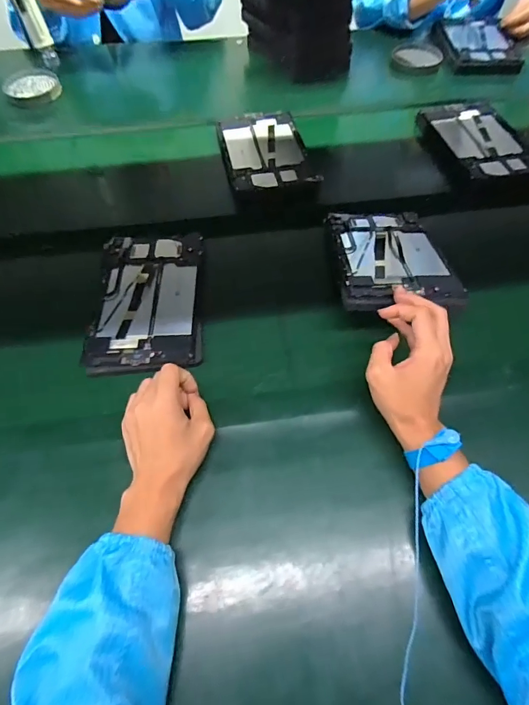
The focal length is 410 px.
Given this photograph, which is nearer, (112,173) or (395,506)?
(395,506)

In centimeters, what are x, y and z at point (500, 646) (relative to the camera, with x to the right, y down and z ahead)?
(19.6, 24.5, 33.8)

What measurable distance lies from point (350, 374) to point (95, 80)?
1141mm

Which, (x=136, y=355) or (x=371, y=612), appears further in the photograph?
(x=136, y=355)

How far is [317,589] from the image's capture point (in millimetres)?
402

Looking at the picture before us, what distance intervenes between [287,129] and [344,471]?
26.08 inches

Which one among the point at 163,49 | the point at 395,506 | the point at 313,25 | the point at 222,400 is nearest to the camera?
the point at 395,506

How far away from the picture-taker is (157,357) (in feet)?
1.760

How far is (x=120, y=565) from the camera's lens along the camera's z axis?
0.356 metres

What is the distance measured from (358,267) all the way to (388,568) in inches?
14.33

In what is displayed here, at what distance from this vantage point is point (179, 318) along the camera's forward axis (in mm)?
575

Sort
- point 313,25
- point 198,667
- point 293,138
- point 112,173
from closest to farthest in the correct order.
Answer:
point 198,667 → point 293,138 → point 313,25 → point 112,173

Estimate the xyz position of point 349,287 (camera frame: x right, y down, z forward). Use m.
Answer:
(0.109, -0.083, 0.522)

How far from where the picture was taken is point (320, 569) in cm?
41.2

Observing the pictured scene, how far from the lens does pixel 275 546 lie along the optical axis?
42.6 centimetres

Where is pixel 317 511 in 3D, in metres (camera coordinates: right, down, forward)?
(0.058, 0.173, 0.440)

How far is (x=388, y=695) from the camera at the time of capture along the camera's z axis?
0.361 metres

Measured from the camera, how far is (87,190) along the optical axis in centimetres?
99.2

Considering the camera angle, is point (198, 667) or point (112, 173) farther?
point (112, 173)

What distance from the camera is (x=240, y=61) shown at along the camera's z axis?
45.61 inches

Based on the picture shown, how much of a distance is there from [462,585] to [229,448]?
0.261 metres

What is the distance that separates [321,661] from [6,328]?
0.648m

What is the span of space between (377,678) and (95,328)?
1.676 feet
